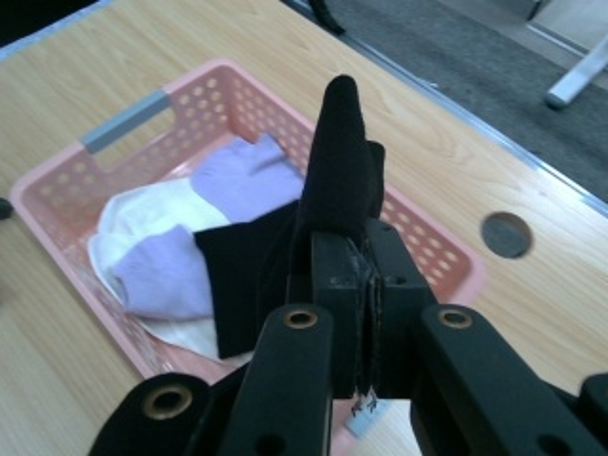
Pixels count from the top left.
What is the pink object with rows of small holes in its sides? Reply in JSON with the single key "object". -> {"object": "basket"}
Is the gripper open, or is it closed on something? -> Closed on black fabric
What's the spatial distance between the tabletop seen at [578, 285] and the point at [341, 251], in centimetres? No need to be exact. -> Approx. 36 centimeters.
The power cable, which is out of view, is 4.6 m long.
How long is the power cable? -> 4.6 m
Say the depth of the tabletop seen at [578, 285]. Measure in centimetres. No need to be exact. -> Approx. 36 centimeters.
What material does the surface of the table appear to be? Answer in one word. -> Wood
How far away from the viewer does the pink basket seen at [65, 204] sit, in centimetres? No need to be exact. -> Approx. 35 centimeters.
